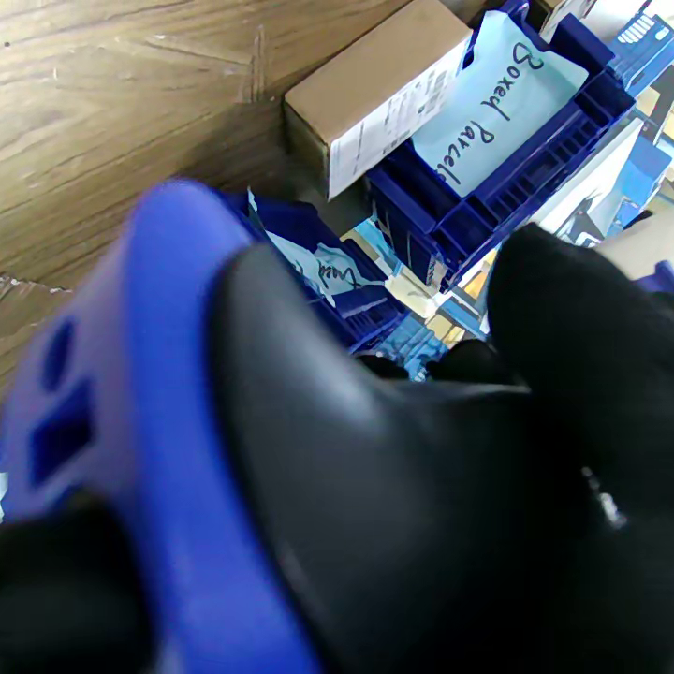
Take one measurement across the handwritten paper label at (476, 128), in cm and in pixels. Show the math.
Actual size: about 12.9 cm
Endpoints: (441, 178), (535, 47)
Apparent size = sqrt((535 - 441)^2 + (178 - 47)^2) = 161 px
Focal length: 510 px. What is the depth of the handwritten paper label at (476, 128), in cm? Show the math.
Distance from the camera = focal length * actual size / apparent size = 510 * 12.9 / 161 = 40.9 cm
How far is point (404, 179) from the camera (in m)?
0.429
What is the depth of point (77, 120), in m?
0.218
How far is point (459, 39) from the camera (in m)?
0.328
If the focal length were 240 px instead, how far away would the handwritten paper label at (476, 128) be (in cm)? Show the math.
Distance from the camera = focal length * actual size / apparent size = 240 * 12.9 / 161 = 19.2 cm
